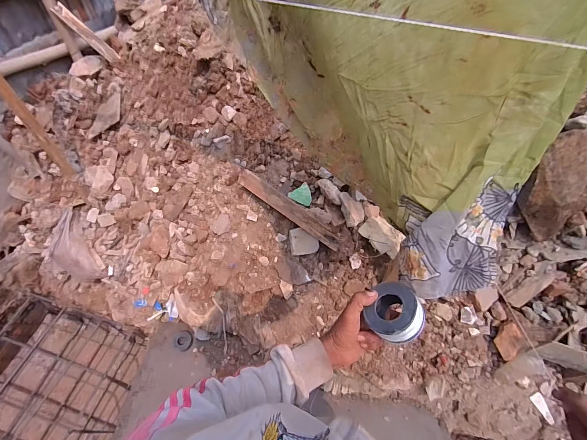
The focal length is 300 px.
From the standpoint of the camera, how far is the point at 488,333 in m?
1.342

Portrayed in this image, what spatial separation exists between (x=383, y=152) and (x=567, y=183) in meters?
1.065

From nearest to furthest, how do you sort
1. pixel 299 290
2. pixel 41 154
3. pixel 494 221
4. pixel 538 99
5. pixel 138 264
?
pixel 538 99 < pixel 494 221 < pixel 299 290 < pixel 138 264 < pixel 41 154

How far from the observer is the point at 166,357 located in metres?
1.465

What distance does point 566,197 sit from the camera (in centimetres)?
108.0

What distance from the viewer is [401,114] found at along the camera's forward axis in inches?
15.80

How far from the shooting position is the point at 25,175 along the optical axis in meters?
1.806

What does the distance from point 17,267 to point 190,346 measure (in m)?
1.160

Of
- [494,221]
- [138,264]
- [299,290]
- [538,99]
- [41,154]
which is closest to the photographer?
[538,99]

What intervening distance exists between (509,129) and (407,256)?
0.693 feet

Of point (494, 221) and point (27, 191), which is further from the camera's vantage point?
point (27, 191)

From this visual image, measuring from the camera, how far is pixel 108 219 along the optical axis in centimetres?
161.8

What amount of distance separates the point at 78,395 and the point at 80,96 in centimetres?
185.5

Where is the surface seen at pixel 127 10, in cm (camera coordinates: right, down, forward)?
(-106.6, -134.0, 195.3)

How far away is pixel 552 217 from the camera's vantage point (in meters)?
1.139

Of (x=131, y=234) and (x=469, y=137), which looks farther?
(x=131, y=234)

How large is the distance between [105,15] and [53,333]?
224.8 centimetres

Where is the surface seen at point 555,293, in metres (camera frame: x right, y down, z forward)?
(1.189, 0.333, 1.345)

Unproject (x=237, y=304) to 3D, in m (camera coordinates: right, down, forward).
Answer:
(-0.257, 0.387, 1.382)

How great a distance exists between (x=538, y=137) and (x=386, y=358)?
1.147 meters

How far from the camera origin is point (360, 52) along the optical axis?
433 mm

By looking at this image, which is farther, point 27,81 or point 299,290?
point 27,81

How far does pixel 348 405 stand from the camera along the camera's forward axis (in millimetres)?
1356
